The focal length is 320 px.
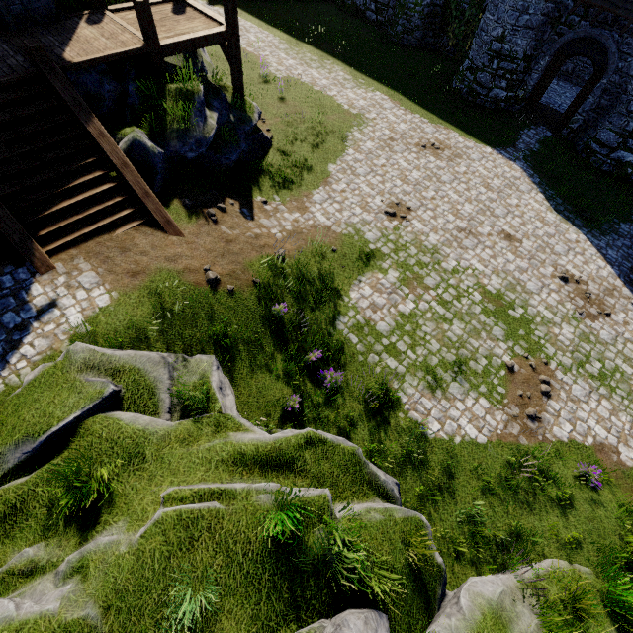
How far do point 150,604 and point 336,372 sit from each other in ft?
20.0

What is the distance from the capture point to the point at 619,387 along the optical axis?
389 inches

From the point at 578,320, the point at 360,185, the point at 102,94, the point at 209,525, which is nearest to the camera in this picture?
the point at 209,525

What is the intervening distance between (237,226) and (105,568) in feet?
29.2

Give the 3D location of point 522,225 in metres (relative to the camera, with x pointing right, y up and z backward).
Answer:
(8.70, 3.86, -13.35)

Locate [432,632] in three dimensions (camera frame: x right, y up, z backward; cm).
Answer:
(196, -534, -534)

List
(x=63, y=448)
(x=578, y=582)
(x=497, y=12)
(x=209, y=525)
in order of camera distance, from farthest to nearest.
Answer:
(x=497, y=12), (x=578, y=582), (x=63, y=448), (x=209, y=525)

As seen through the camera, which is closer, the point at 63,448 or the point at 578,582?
the point at 63,448

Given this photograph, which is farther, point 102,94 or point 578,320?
point 578,320

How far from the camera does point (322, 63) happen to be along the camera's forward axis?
19125mm

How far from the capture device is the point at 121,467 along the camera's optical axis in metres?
5.38

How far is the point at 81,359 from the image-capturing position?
6.20 meters

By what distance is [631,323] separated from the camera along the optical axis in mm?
11227

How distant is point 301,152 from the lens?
14.2 meters

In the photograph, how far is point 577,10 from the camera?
15.1 meters

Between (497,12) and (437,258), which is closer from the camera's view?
(437,258)

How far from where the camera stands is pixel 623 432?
912 centimetres

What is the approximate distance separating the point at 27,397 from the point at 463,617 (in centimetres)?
883

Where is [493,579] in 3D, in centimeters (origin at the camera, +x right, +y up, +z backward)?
(366, -544, -656)

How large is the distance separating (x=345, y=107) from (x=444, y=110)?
19.7 feet

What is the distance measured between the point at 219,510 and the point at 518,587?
654 centimetres

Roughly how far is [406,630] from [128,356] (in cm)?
728

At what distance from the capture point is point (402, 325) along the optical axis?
10.2m
